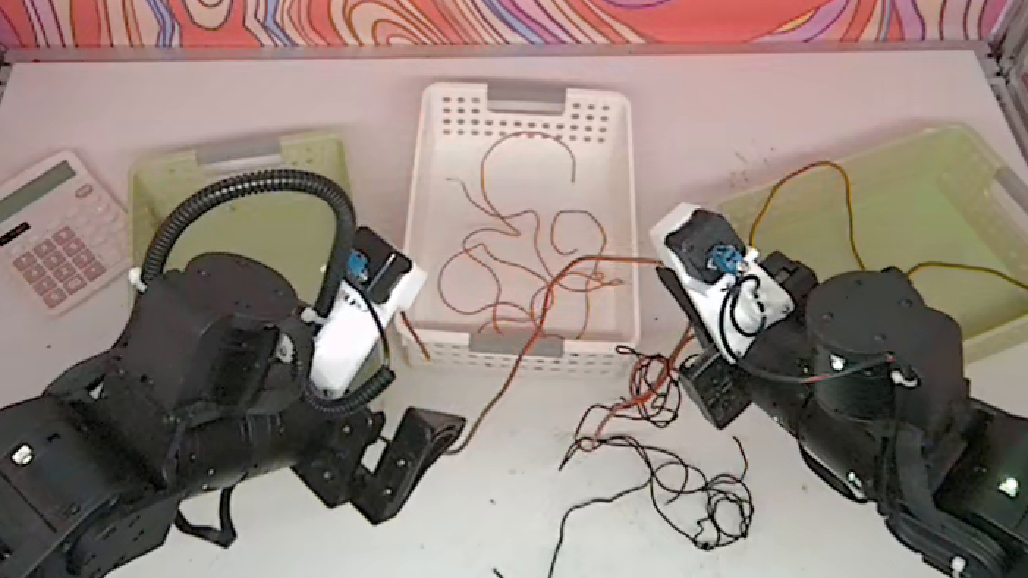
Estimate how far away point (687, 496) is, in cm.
89.0
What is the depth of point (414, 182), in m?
1.016
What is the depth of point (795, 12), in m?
1.261
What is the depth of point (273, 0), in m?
1.229
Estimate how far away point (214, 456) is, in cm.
53.3
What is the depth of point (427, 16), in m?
1.254
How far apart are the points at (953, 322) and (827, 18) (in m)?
0.809
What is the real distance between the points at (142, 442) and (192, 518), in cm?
7.7
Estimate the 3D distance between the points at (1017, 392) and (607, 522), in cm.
39.6
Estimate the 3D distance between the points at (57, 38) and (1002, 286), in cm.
105.1
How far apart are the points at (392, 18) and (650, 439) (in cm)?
58.1
